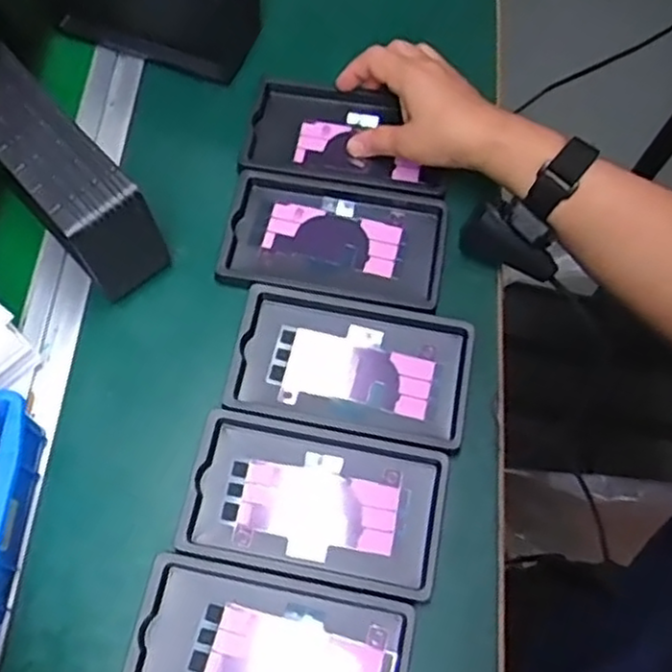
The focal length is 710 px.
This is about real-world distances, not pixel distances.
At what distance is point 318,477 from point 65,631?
17.5 centimetres

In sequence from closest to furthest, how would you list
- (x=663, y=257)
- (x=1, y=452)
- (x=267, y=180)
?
(x=1, y=452) < (x=663, y=257) < (x=267, y=180)

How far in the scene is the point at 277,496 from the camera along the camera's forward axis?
460 mm

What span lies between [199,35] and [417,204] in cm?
21.8

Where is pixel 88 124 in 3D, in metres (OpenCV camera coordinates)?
(-0.203, -0.174, 0.587)

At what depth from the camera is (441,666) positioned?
432mm

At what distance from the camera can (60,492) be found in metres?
0.465

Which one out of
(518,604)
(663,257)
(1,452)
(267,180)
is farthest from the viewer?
(518,604)

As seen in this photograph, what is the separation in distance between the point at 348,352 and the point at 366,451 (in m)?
0.073

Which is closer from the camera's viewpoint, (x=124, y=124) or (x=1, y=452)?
(x=1, y=452)

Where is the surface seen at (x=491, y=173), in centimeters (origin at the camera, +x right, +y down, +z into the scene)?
(11.1, -11.7, 51.2)

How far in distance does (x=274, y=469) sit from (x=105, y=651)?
0.474 feet

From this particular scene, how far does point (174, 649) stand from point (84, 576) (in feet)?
0.235

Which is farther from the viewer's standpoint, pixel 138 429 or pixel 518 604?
pixel 518 604

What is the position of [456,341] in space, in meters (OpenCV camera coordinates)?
(0.084, 0.004, 0.495)

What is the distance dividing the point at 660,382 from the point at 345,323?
0.598 metres

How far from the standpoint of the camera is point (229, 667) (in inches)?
16.55

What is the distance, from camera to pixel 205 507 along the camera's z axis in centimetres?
45.5

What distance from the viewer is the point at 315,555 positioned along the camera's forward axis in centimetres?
44.6

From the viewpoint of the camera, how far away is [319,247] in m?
0.533

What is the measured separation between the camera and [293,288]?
1.654 ft

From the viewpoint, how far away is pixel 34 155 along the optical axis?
1.462 ft

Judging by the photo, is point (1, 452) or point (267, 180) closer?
point (1, 452)
